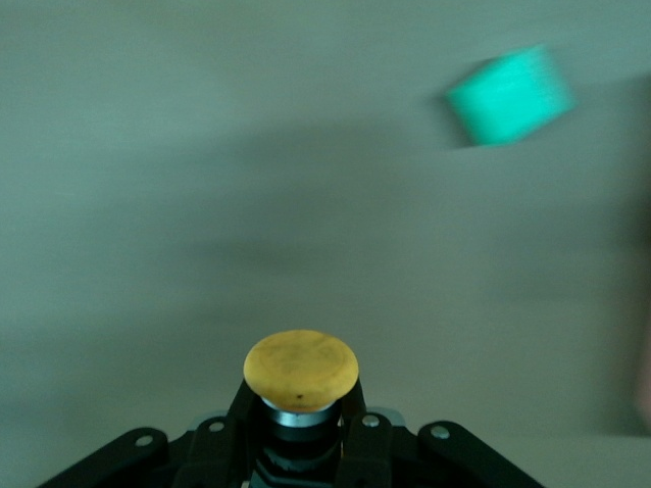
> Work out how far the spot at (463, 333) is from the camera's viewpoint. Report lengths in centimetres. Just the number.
37.6
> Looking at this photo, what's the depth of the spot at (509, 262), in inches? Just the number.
13.7
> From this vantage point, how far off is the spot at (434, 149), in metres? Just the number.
0.328
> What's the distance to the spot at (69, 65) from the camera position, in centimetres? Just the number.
35.9
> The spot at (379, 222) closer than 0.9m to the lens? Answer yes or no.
yes
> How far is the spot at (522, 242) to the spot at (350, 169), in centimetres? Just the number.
16.2
